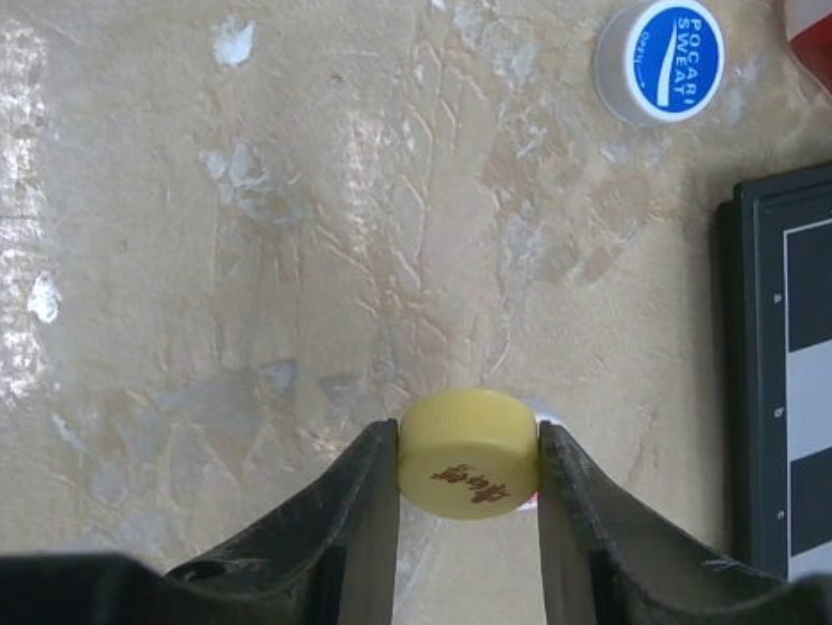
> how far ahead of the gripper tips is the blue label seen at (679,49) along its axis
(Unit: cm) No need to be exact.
8
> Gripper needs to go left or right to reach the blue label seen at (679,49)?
right
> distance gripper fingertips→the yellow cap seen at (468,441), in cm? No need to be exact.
2
